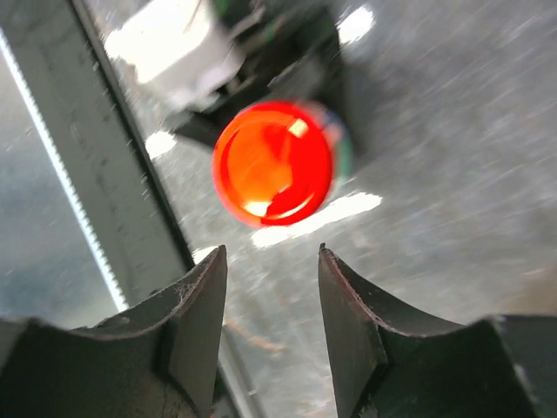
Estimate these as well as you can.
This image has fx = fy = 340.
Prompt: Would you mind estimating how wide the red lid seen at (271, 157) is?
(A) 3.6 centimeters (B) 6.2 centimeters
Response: (B)

